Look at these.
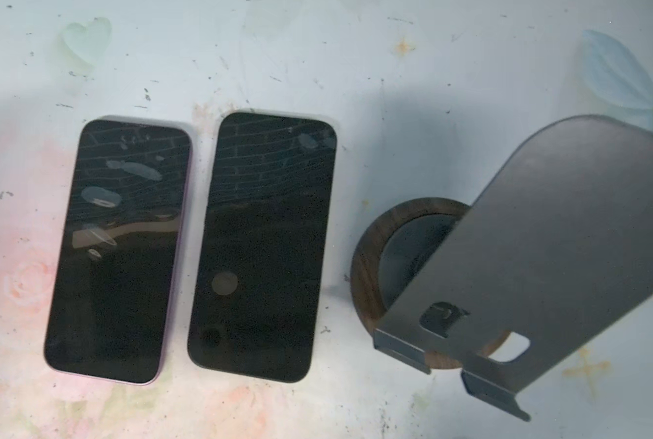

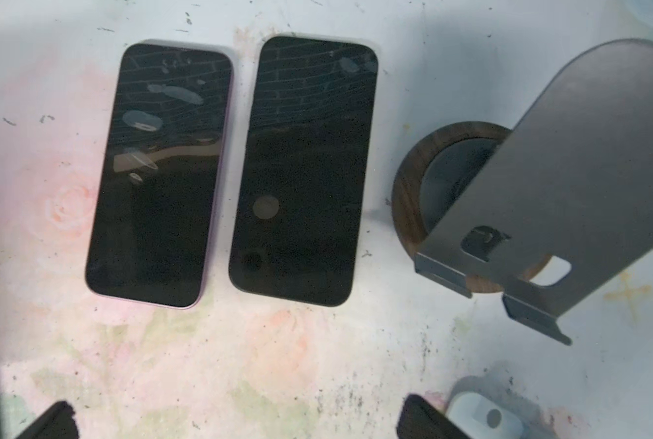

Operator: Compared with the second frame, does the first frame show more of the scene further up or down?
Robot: up
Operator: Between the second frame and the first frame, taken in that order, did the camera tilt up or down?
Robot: up
